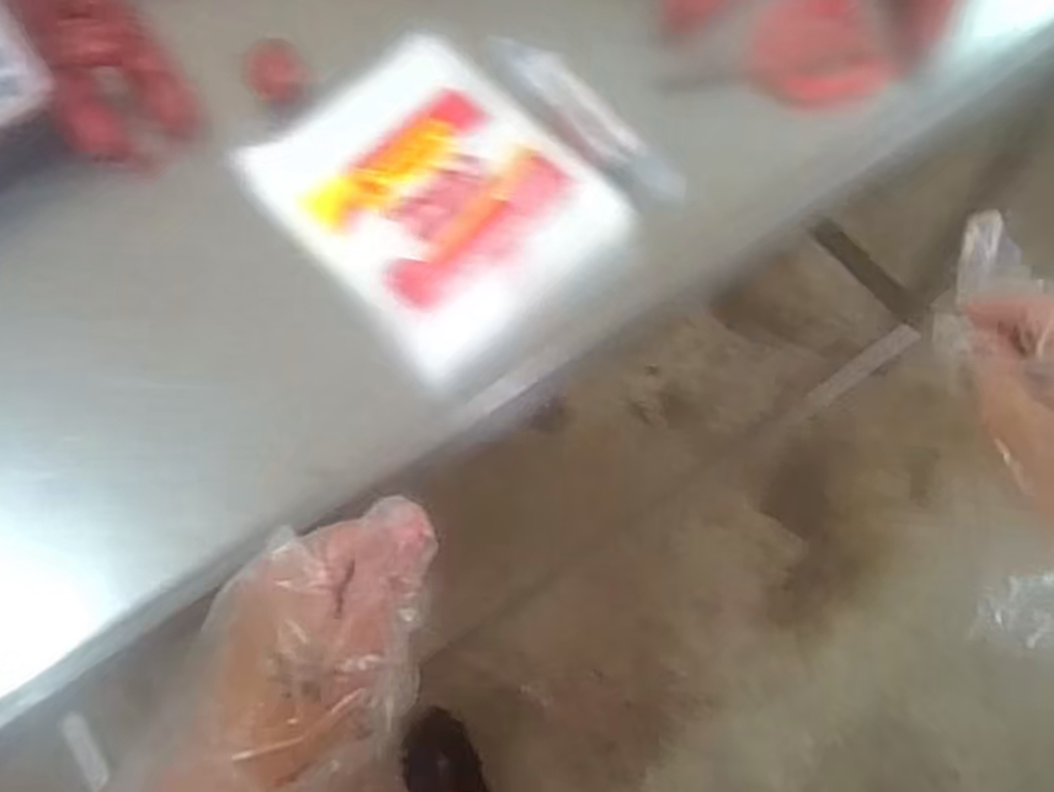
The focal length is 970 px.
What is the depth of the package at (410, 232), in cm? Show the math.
Endpoints: (337, 90), (544, 311)
Actual size ≈ 18.4 cm
Size in pixels = √((544 − 337)² + (311 − 90)²) = 303 px
Depth = focal length × actual size / size in pixels = 970 × 18.4 / 303 = 58.9 cm
